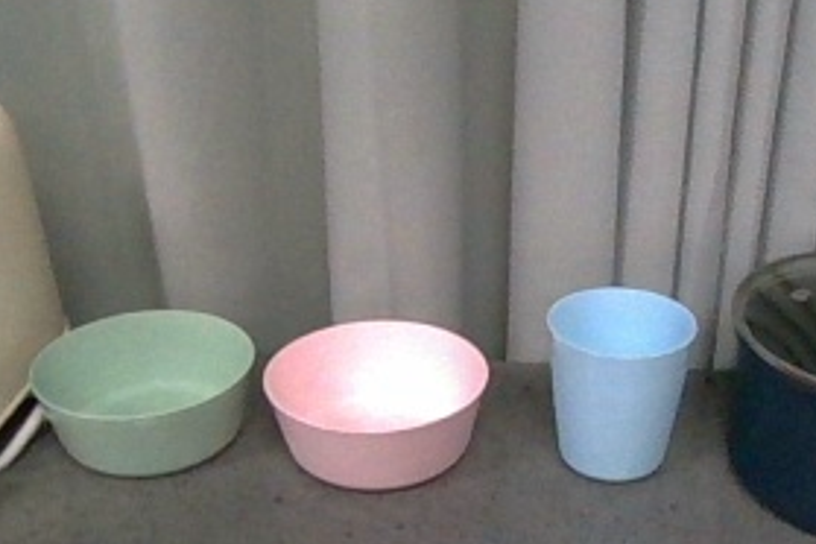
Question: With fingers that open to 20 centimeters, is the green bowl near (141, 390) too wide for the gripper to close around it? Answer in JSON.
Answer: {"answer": false}

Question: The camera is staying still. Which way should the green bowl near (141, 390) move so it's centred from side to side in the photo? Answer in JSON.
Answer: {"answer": "right"}

